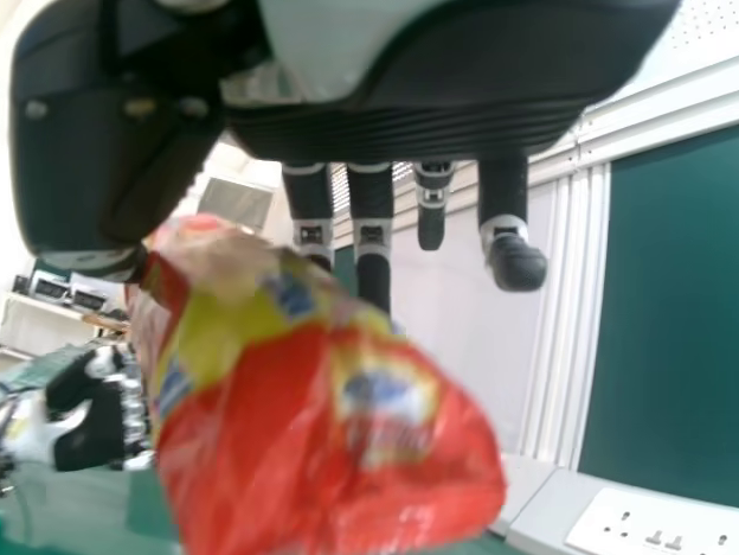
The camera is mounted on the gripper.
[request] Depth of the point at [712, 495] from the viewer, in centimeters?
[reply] 35 centimeters
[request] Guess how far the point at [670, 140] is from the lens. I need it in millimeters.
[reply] 519 millimeters
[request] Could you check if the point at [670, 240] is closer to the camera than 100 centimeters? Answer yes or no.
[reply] Yes
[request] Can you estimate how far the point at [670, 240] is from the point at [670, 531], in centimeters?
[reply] 36 centimeters
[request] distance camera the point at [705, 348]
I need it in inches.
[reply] 17 inches
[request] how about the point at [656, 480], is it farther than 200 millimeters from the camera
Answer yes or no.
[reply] Yes
